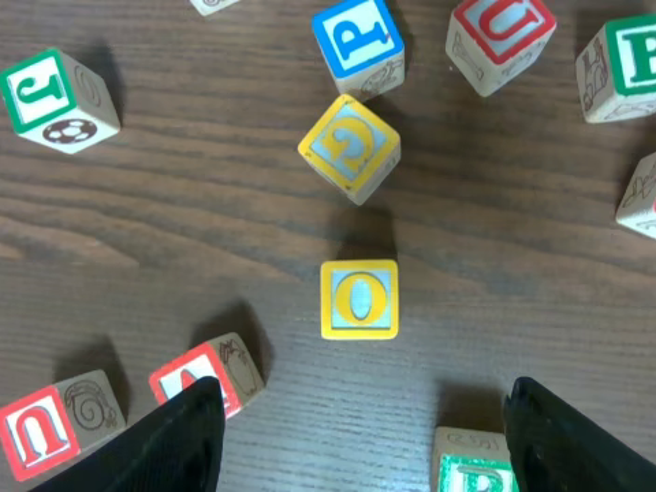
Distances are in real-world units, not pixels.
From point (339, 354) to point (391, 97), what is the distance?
0.119m

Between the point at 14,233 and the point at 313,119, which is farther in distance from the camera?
the point at 14,233

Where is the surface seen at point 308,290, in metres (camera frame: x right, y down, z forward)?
(-0.009, 0.020, 0.203)

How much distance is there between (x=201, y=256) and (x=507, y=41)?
160 millimetres

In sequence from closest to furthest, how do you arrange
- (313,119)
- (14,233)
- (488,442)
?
(488,442)
(313,119)
(14,233)

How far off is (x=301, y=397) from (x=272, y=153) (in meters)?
0.112

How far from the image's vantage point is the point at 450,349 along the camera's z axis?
0.191 metres

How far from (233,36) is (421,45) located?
0.296 ft

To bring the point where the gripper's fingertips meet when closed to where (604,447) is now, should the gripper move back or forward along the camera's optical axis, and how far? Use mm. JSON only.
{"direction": "back", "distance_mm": 33}

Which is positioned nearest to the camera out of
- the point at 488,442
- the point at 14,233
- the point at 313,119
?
the point at 488,442

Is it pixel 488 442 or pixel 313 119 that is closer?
pixel 488 442

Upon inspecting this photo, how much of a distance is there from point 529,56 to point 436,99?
42 mm

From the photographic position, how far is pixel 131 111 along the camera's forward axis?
8.77 inches

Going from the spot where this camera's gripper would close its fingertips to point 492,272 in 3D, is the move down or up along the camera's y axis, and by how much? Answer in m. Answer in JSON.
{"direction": "up", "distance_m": 0.022}

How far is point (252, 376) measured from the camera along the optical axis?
0.638 ft

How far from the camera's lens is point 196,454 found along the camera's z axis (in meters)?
0.086

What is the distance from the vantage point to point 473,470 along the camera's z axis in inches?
6.19

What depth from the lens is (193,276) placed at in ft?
0.696

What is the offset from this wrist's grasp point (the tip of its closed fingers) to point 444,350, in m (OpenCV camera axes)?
(0.045, 0.012, 0.096)

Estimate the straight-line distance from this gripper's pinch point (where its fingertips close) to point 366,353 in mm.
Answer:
103

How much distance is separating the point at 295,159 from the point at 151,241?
7.9 centimetres

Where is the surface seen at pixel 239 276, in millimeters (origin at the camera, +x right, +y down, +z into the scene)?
(-40, 14, 208)

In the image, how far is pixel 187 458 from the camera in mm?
83

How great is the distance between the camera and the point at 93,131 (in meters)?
0.215

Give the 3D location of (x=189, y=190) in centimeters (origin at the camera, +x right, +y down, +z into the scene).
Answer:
(-6.5, -2.6, 21.5)

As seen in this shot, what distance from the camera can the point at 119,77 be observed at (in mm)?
225
